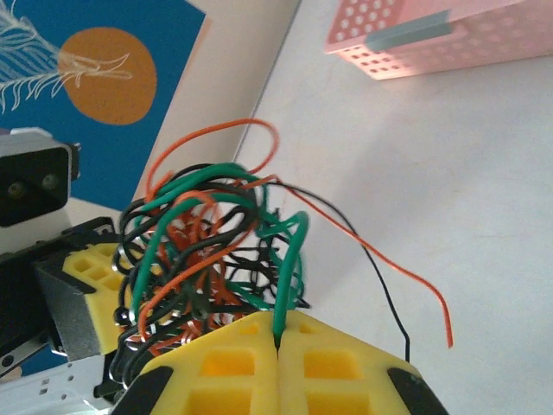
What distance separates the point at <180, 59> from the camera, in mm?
About 640mm.
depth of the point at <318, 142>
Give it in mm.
About 455mm.
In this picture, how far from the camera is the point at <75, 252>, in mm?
About 194mm.
